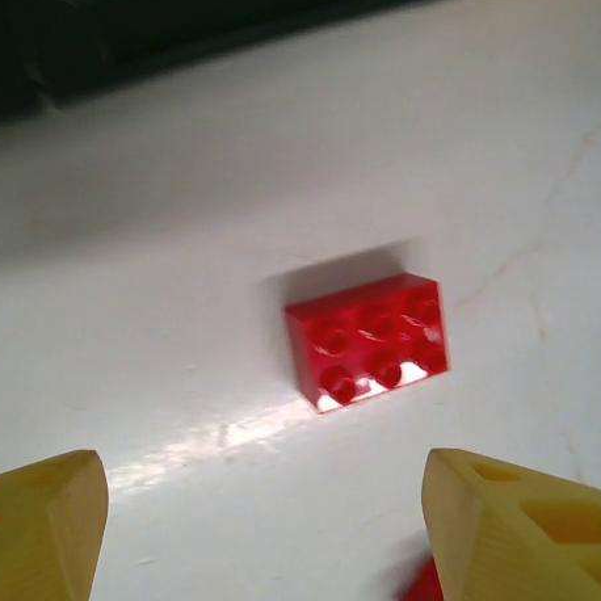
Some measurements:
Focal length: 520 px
Q: For someone facing the lens head-on, which arm, left or right, could reach the black bin at (97, 37) without crossing their body?
A: Right.
Q: In an upside-down mirrored copy of this picture, flipped only top to bottom, which half holds the part of the black bin at (97, 37): left or right?
A: Left.
